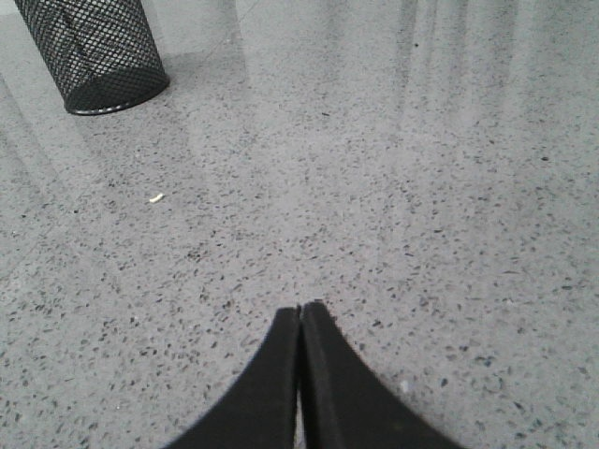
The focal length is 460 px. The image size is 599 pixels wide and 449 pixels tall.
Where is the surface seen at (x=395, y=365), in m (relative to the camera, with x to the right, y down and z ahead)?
(0.029, 0.047, 0.144)

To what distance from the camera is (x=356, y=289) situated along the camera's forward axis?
6.70 inches

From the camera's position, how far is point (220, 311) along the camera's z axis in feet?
0.563

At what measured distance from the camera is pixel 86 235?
0.221 metres

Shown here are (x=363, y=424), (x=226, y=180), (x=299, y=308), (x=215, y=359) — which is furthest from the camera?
(x=226, y=180)

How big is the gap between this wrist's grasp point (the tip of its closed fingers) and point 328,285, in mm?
57

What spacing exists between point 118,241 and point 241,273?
0.068 m

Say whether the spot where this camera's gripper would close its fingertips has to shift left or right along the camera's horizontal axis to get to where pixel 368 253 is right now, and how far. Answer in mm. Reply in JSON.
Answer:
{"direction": "right", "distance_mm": 26}

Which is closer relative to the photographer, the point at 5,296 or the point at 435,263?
the point at 435,263

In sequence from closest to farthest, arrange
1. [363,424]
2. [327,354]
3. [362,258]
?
[363,424] → [327,354] → [362,258]

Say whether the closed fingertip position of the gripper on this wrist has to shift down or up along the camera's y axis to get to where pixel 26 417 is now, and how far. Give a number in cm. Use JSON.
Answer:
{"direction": "down", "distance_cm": 3.3}

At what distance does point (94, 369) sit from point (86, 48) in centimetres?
23.6

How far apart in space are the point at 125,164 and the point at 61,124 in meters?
0.097

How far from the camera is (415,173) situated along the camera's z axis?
0.222 metres

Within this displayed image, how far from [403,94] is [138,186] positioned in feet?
0.559

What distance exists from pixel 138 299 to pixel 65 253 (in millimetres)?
55

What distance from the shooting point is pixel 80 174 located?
0.269 meters

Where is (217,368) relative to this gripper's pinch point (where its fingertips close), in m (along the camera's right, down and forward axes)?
(-0.029, 0.019, 0.035)

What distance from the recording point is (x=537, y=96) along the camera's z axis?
263 mm

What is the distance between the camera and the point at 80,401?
15.0 centimetres

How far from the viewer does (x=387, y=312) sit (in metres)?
0.160

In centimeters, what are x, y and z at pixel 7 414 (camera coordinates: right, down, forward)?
(-9.6, 6.5, 15.0)

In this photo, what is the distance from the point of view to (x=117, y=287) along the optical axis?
18.9 cm

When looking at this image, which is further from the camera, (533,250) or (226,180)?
(226,180)

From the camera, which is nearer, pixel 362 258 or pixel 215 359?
pixel 215 359

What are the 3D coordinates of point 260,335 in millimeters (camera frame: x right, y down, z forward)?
(-15, 42, 160)

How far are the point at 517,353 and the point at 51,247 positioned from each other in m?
0.201
